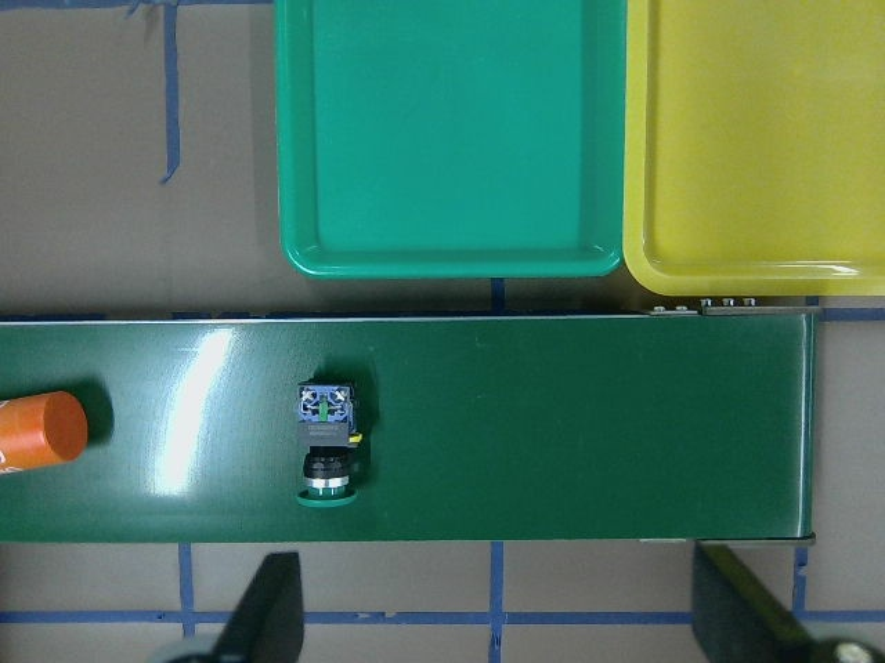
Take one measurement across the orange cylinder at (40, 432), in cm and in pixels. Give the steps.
Physical size ≈ 4.5 cm
Endpoints: (34, 395), (46, 464)
Size in the image = √((46 - 34)² + (464 - 395)²) = 70 px
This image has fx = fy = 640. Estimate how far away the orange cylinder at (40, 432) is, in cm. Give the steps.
Distance from the camera = focal length × physical size / size in the image = 640 × 4.5 / 70 = 41.1 cm
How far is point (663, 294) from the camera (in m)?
0.46
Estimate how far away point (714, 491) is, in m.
0.43
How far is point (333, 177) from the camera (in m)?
0.48
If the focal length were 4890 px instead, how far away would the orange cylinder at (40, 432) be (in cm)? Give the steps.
Distance from the camera = focal length × physical size / size in the image = 4890 × 4.5 / 70 = 314.4 cm
